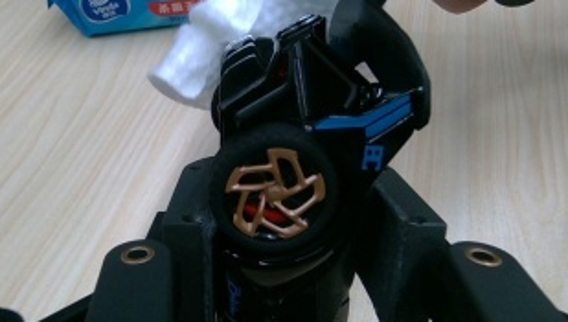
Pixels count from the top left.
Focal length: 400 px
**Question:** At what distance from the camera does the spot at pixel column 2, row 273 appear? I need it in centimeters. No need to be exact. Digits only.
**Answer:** 20

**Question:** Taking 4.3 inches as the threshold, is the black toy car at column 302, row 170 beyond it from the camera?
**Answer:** Nope.

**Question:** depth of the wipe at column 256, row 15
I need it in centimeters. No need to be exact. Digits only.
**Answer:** 10

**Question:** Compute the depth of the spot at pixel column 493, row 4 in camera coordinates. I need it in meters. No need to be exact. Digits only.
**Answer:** 0.32

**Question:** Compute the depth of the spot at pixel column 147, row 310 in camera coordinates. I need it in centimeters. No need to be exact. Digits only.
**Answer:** 6

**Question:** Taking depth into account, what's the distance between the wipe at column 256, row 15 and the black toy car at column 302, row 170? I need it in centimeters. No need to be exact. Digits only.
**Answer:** 4

